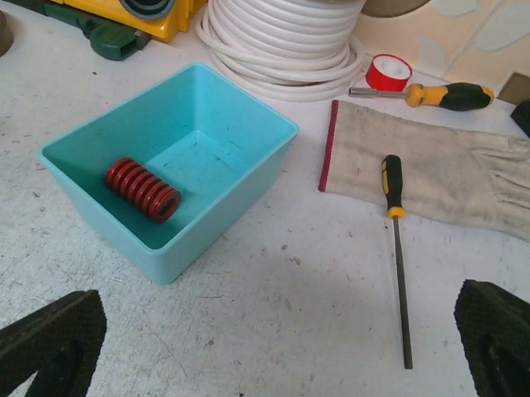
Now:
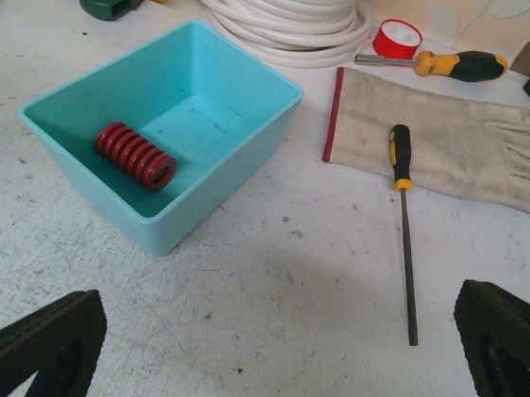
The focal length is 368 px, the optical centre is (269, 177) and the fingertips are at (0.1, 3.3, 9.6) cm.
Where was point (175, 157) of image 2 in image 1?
[179, 190]
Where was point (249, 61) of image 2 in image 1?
[248, 100]
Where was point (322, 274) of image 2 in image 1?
[319, 300]
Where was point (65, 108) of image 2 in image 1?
[78, 147]
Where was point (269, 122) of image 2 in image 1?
[268, 156]
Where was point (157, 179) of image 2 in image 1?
[162, 211]
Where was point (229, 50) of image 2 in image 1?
[230, 90]
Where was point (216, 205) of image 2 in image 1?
[218, 234]
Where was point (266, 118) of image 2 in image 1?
[265, 152]
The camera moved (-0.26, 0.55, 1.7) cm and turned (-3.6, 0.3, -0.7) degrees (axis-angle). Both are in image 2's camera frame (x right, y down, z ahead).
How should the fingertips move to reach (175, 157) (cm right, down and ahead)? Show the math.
In image 1: (179, 190)
Lens distortion: small
Without the rotation = (179, 190) rotated by (3.6, -0.3, 0.7) degrees = (177, 166)
Disparity in y = 166 − 157 = 9 px, too small to triangulate
Depth ≈ 28.7 cm
Right of the camera = (x − centre x) × depth ÷ focal length = (175 − 269) × 28.7 ÷ 368 = -7.3 cm
Down from the camera = (y − centre y) × depth ÷ focal length = (157 − 177) × 28.7 ÷ 368 = -1.6 cm
From the fingertips = (right, down, depth) − fingertips = (-7.3, -1.6, 28.7) − (0.1, 3.3, 9.6) = (-7.4, -4.9, 19.1) cm
If I closed now, would that point be between the fingertips? no
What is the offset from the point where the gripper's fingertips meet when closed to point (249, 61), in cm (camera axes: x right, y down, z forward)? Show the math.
In image 1: (248, 100)
Lens distortion: small
Without the rotation = (248, 100) rotated by (3.6, -0.3, 0.7) degrees = (247, 75)
Disparity in y = 75 − 61 = 14 px
Pixels from centre = 75 − 177 = -102 px
Depth = (focal length × move down − pixels from centre × move ahead) ÷ disparity = (368 × 0.55 − (-102) × 1.7) ÷ 14 = (202.4 − (-173.4)) ÷ 14 = 375.8 ÷ 14 = 26.8 cm
Right of the camera = (x − centre x) × depth ÷ focal length = (249 − 269) × 26.8 ÷ 368 = -1.5 cm
Down from the camera = (y − centre y) × depth ÷ focal length = (61 − 177) × 26.8 ÷ 368 = -8.4 cm
From the fingertips = (right, down, depth) − fingertips = (-1.5, -8.4, 26.8) − (0.1, 3.3, 9.6) = (-1.6, -11.7, 17.2) cm
If I closed now, would that point be between the fingertips? no
